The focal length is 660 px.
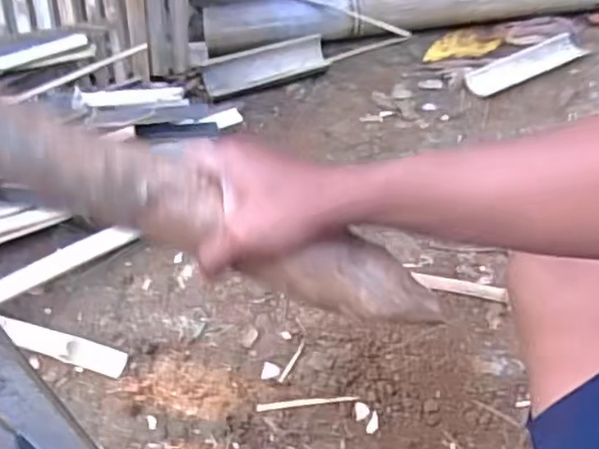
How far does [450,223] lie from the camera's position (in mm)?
435

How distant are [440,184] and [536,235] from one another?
0.067m

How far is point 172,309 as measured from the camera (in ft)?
3.070

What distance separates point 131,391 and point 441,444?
0.404m

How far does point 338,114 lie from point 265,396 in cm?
62.2

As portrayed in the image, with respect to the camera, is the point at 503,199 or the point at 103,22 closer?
the point at 503,199

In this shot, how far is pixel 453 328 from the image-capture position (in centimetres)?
91.5

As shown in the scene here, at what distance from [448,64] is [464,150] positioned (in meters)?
0.969

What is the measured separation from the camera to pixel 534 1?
4.590ft

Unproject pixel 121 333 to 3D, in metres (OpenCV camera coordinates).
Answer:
(-0.255, 0.156, 0.903)

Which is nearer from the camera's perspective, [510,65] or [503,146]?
[503,146]

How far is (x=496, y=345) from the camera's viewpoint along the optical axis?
907 mm

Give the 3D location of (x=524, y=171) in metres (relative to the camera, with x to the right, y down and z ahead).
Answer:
(0.133, -0.030, 0.421)

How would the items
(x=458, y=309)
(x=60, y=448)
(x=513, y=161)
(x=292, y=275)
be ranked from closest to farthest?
1. (x=513, y=161)
2. (x=292, y=275)
3. (x=60, y=448)
4. (x=458, y=309)

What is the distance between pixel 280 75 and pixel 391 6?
0.251 m

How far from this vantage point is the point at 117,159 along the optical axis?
17.35 inches

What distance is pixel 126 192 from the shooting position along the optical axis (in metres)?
0.437

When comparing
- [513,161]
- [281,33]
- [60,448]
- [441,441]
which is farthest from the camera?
[281,33]

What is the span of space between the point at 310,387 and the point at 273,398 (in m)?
0.051

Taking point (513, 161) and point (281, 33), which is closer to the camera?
point (513, 161)

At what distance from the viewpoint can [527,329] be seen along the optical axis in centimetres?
60.5

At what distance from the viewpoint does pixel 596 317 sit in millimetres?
560

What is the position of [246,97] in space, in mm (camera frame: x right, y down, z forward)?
(-105, -240, 1282)
